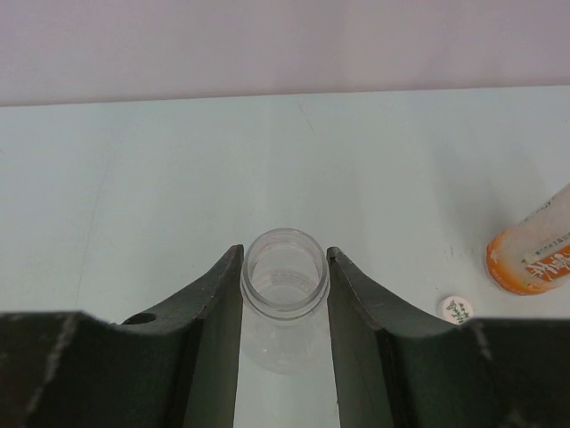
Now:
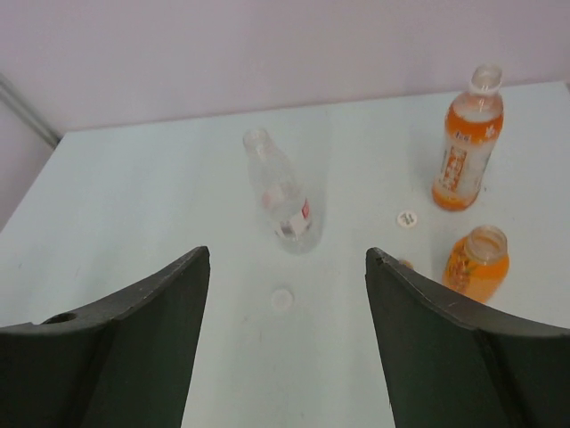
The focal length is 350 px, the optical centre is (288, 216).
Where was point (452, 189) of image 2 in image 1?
[545, 278]
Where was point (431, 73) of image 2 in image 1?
[458, 62]
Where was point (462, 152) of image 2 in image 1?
out of view
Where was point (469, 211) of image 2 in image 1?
[542, 293]
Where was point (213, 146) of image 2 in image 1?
[121, 160]
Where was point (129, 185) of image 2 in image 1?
out of view
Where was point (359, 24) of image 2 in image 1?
out of view
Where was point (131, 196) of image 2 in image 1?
out of view
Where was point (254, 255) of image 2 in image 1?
hidden
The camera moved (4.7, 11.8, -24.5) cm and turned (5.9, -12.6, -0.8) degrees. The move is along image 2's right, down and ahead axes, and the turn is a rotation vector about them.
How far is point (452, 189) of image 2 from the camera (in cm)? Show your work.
Same point in image 1: (545, 278)
Lens distortion: small
With the camera's turn undone = (545, 278) rotated by (-5.9, 12.6, 0.8) degrees = (698, 340)
Shift in x = 698 − 452 = 246 px
Pixels from centre = 698 − 288 = 410 px
Depth = (focal length × move right − pixels from centre × move ahead) ÷ shift = (350 × 4.7 − 410 × (-24.5)) ÷ 246 = (1645 − (-10045)) ÷ 246 = 11690 ÷ 246 = 47.5 cm
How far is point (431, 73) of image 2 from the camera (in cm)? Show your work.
Same point in image 1: (458, 62)
Lens distortion: small
With the camera's turn undone = (458, 62) rotated by (-5.9, 12.6, 0.8) degrees = (558, 88)
Shift in x = 558 − 431 = 127 px
Pixels from centre = 558 − 288 = 270 px
Depth = (focal length × move right − pixels from centre × move ahead) ÷ shift = (350 × 4.7 − 270 × (-24.5)) ÷ 127 = (1645 − (-6615)) ÷ 127 = 8260 ÷ 127 = 65.0 cm
